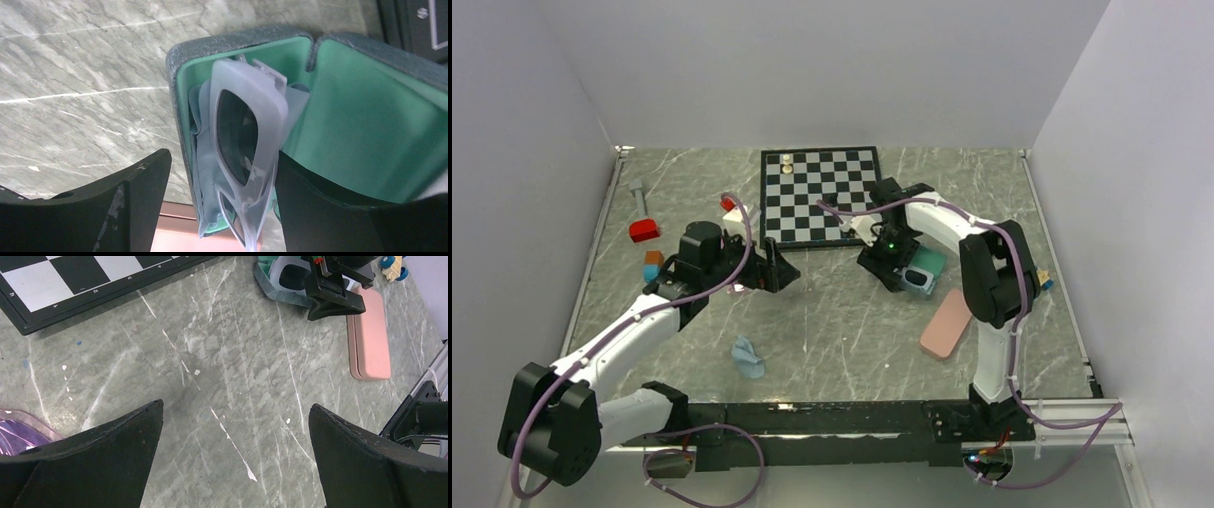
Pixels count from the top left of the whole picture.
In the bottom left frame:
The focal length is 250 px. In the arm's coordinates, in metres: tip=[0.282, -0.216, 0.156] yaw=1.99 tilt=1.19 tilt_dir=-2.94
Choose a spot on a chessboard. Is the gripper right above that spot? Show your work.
Chessboard: at (87, 271)
Spot straight below the gripper: (175, 421)
Error right in the picture ≈ -0.101 m
Error up in the picture ≈ 0.132 m
Picture right, in the arm's axes = (cos(yaw), sin(yaw)) = (cos(1.99), sin(1.99)) = (-0.407, 0.913)
Picture up, in the arm's axes = (-sin(yaw), cos(yaw)) = (-0.913, -0.407)
Move = error right × picture right + error up × picture up = -0.101 × (-0.407, 0.913) + 0.132 × (-0.913, -0.407) = (-0.079, -0.146) m
Target = tip + move = (0.282, -0.216) + (-0.079, -0.146) = (0.203, -0.362) m
Length of the move = √((-0.079)² + (-0.146)²) = 0.166 m
Lined up (within 0.02 m)? 0.166 ≥ 0.02, so no
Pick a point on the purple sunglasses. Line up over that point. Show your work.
Purple sunglasses: at (17, 431)
Spot straight below the gripper: (175, 421)
Error right in the picture ≈ -0.129 m
Error up in the picture ≈ -0.015 m
Picture right, in the arm's axes = (cos(yaw), sin(yaw)) = (cos(1.99), sin(1.99)) = (-0.407, 0.913)
Picture up, in the arm's axes = (-sin(yaw), cos(yaw)) = (-0.913, -0.407)
Move = error right × picture right + error up × picture up = -0.129 × (-0.407, 0.913) + (-0.015) × (-0.913, -0.407) = (0.066, -0.112) m
Target = tip + move = (0.282, -0.216) + (0.066, -0.112) = (0.348, -0.328) m
Length of the move = √(0.066² + (-0.112)²) = 0.130 m
Lined up before the move (within 0.02 m)? 0.130 ≥ 0.02, so no
